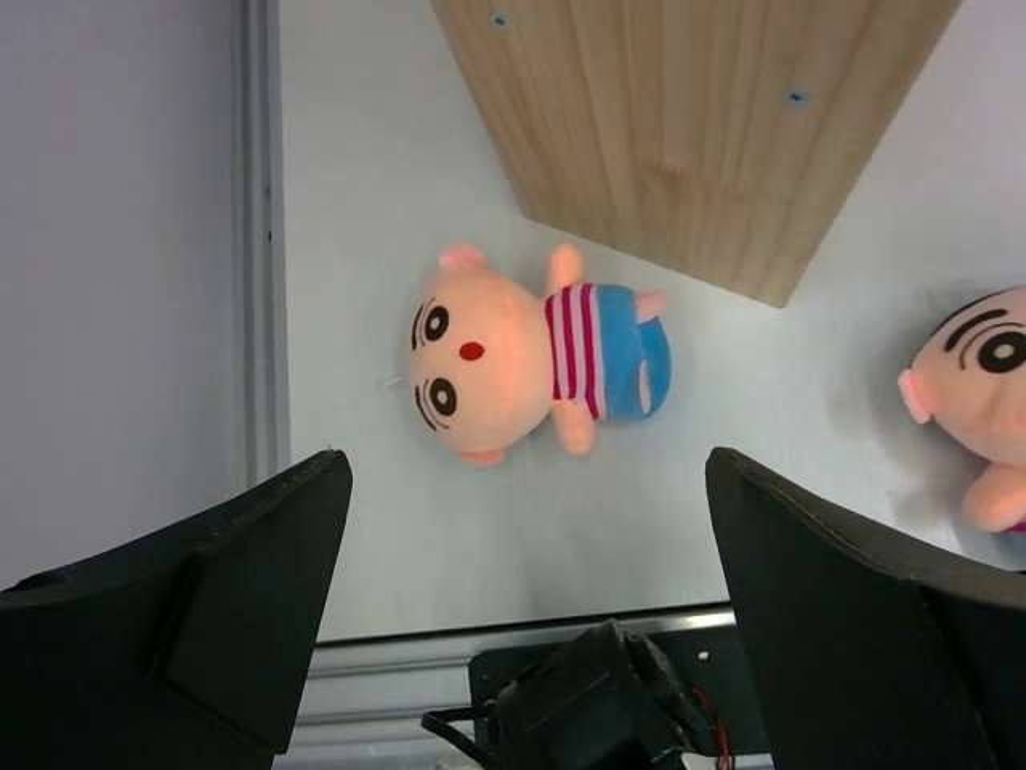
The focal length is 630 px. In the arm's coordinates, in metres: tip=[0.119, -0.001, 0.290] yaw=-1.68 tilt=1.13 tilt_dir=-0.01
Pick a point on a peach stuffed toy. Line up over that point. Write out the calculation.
Peach stuffed toy: at (504, 356)
Spot straight below the gripper: (618, 517)
Gap right in the image ≈ -0.055 m
Gap up in the image ≈ 0.088 m
Image right, in the arm's axes = (cos(yaw), sin(yaw)) = (cos(-1.68), sin(-1.68)) = (-0.109, -0.994)
Image up, in the arm's axes = (-sin(yaw), cos(yaw)) = (0.994, -0.109)
Move = gap right · image right + gap up · image up = -0.055 · (-0.109, -0.994) + 0.088 · (0.994, -0.109) = (0.093, 0.045) m
Goal = tip + move = (0.119, -0.001) + (0.093, 0.045) = (0.212, 0.044) m
Length of the move = √(0.093² + 0.045²) = 0.103 m
Lined up before the move (within 0.02 m)? 0.103 ≥ 0.02, so no
